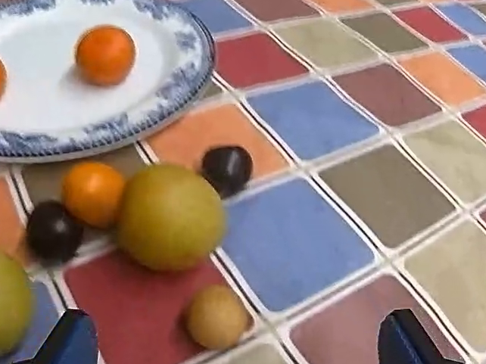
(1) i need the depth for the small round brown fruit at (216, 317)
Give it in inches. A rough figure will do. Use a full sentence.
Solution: From where the picture was taken, the small round brown fruit at (216, 317) is about 7 in away.
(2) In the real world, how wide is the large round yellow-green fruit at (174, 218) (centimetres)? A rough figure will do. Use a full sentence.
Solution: A grasp on the large round yellow-green fruit at (174, 218) requires a jaw opening of about 5 cm.
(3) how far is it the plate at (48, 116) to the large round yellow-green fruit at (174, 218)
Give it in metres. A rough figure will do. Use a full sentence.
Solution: The vector from the plate at (48, 116) to the large round yellow-green fruit at (174, 218) has a length of 0.14 m.
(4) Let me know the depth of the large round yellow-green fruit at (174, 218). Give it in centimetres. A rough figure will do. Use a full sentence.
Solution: Seen from the camera, the large round yellow-green fruit at (174, 218) lies at a depth of 19 cm.
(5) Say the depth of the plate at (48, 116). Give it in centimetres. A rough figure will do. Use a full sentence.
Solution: The plate at (48, 116) sits 27 cm from the camera.
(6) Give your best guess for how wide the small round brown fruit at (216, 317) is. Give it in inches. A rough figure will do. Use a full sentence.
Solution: From the image, the width of the small round brown fruit at (216, 317) is estimated at 1 in.
